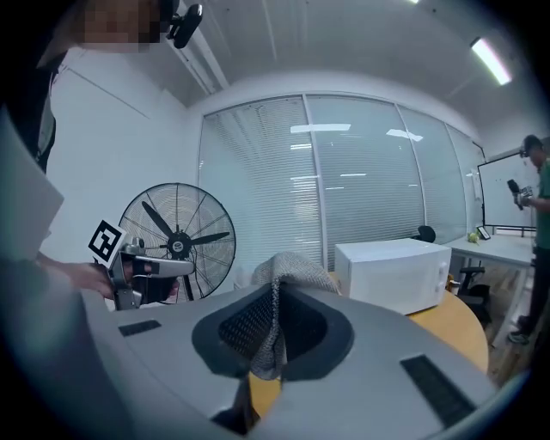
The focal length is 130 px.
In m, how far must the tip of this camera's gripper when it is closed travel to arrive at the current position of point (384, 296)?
0.476

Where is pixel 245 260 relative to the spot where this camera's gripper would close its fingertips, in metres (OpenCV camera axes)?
(-0.250, 0.297, 0.965)

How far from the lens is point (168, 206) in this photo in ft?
2.142

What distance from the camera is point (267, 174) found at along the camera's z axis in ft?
3.418

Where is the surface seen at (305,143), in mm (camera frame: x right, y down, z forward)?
(256, -654, 995)

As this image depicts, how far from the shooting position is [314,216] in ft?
3.276

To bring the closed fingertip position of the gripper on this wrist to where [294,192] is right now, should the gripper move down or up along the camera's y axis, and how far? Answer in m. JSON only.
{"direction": "up", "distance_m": 0.276}

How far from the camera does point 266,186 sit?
41.10 inches

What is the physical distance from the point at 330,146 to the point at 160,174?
1.483m

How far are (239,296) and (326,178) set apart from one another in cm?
106.8

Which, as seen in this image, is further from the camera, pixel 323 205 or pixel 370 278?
pixel 323 205

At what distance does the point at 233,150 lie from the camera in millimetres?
1079

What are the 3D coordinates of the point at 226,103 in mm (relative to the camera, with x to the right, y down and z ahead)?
(-520, -1242, 1060)

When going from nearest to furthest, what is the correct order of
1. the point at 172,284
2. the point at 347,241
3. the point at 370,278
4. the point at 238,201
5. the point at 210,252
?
the point at 172,284 < the point at 370,278 < the point at 210,252 < the point at 347,241 < the point at 238,201

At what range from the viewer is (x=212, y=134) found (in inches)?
43.70

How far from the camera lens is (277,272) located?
10.1cm

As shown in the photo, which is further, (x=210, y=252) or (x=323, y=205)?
(x=323, y=205)

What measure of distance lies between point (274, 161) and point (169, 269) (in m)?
1.045

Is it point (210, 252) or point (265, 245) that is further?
point (265, 245)

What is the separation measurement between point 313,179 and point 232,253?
0.844 metres

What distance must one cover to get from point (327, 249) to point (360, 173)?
0.689 meters

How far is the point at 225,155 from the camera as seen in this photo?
1.089 m

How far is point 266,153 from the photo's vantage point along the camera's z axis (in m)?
1.040

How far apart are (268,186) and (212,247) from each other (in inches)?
24.76

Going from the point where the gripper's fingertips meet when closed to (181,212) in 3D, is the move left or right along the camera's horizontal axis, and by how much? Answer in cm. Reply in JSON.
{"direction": "left", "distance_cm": 58.2}

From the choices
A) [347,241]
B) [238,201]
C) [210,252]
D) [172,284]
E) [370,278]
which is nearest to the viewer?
[172,284]

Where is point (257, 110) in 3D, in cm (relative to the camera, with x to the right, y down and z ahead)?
(-17.6, -108.1, 105.2)
